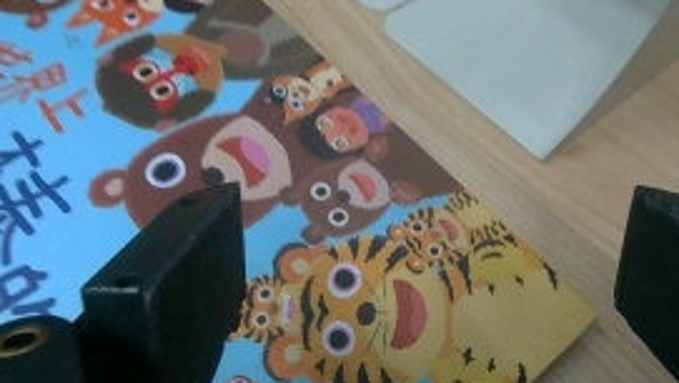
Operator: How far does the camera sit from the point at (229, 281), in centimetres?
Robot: 9 centimetres
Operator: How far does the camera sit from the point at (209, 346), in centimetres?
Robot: 8 centimetres
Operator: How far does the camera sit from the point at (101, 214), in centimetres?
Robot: 15 centimetres
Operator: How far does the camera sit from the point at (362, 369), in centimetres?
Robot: 13 centimetres
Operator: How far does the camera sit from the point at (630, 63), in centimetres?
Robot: 15 centimetres
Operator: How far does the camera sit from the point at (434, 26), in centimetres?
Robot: 21 centimetres
